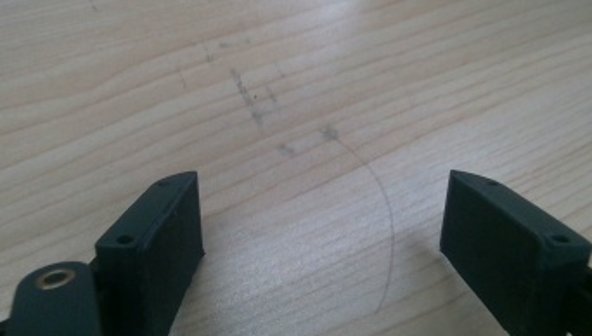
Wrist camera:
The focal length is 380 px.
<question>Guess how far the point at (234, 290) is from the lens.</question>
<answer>Roughly 4.2 inches from the viewpoint.</answer>
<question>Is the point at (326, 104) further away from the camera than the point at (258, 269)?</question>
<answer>Yep.</answer>
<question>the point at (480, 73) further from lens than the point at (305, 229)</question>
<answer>Yep.</answer>
